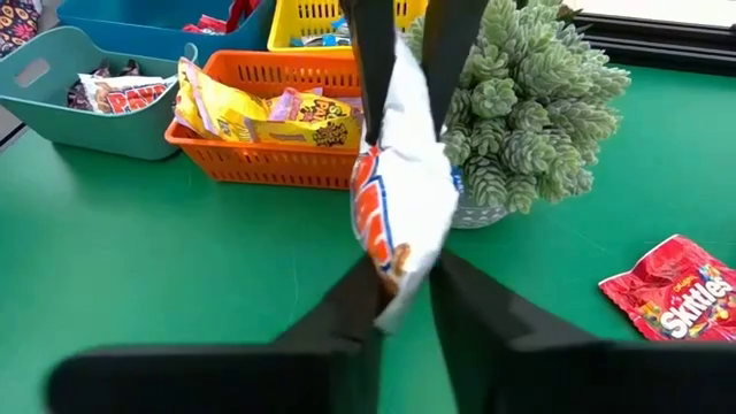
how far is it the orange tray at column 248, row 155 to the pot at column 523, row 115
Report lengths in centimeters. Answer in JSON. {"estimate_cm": 18.0}
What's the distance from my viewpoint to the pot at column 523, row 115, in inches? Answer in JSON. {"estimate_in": 7.5}
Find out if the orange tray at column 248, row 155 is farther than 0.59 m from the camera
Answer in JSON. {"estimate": false}
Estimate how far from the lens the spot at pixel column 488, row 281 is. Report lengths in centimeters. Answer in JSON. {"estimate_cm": 8.0}
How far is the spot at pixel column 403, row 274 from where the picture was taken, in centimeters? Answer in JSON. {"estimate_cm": 8.0}
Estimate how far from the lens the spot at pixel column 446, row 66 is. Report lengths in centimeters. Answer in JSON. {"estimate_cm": 10.4}
